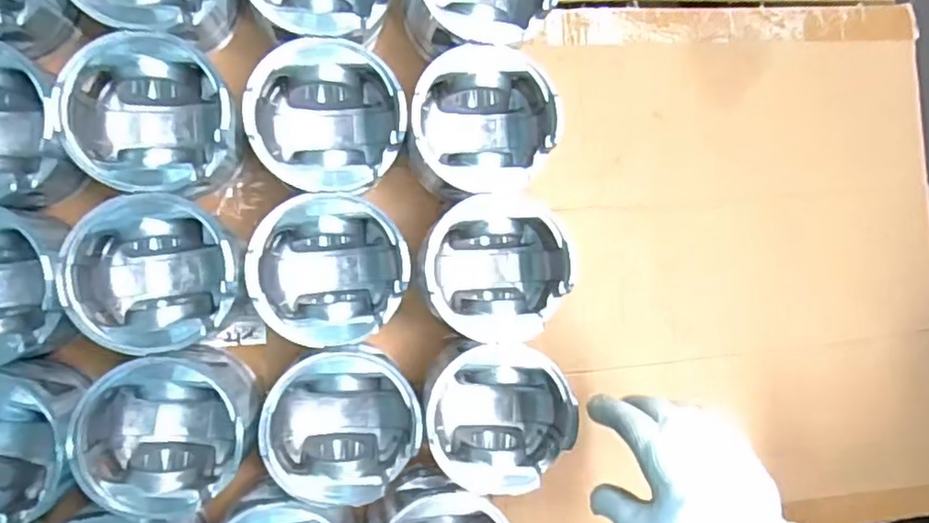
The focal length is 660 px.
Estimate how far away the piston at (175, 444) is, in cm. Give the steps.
Endpoints: (67, 435), (255, 435)
Real size ~ 13.7 cm
Size in pixels = 255 - 67 = 188 px
Distance from the camera = focal length * real size / size in pixels = 660 * 13.7 / 188 = 48.1 cm
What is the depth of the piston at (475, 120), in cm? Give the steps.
Endpoints: (482, 44), (482, 193)
Real size ~ 11.8 cm
Size in pixels = 193 - 44 = 149 px
Distance from the camera = focal length * real size / size in pixels = 660 * 11.8 / 149 = 52.3 cm
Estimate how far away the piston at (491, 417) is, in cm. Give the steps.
Endpoints: (424, 417), (579, 417)
Real size ~ 12.4 cm
Size in pixels = 579 - 424 = 155 px
Distance from the camera = focal length * real size / size in pixels = 660 * 12.4 / 155 = 52.8 cm
